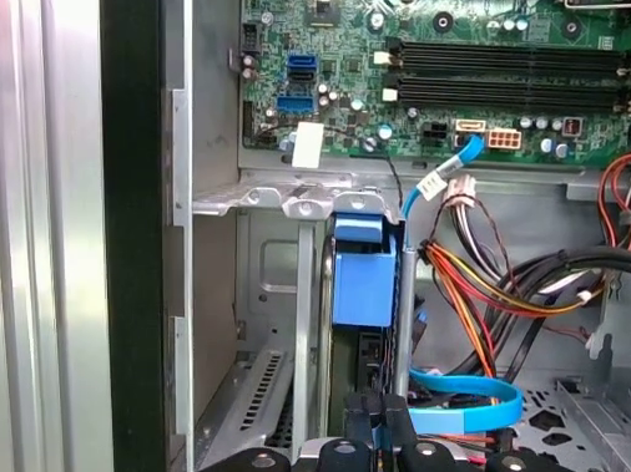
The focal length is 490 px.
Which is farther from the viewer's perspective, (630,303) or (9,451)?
(9,451)

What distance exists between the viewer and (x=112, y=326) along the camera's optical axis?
0.552 feet

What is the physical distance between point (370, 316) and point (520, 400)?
0.062 meters

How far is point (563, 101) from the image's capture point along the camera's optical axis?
28.0cm

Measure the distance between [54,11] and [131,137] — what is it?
23.4 centimetres

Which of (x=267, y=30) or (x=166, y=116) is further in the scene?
(x=267, y=30)

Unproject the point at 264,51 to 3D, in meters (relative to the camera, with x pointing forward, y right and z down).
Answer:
(0.298, -0.031, -0.112)

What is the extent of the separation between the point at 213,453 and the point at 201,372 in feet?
0.138

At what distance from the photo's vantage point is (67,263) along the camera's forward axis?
14.01 inches

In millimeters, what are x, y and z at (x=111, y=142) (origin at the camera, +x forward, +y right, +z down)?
(157, -64, -30)

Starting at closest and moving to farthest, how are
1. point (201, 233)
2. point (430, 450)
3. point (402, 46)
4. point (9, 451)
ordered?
point (430, 450) → point (201, 233) → point (402, 46) → point (9, 451)

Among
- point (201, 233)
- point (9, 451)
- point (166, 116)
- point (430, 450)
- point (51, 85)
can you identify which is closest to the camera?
point (430, 450)

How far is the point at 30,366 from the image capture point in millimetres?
373

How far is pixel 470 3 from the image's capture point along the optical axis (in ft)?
0.925

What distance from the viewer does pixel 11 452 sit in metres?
0.385

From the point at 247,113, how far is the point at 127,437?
0.632 ft

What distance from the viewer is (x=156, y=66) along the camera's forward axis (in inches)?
5.96

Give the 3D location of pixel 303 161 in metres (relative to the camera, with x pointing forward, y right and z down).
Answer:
(0.245, -0.006, -0.037)

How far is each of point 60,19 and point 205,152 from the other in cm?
16.4

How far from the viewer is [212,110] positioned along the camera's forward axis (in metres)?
0.264

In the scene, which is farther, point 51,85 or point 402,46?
point 51,85

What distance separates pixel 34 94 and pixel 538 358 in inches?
15.16

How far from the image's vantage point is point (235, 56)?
11.45 inches
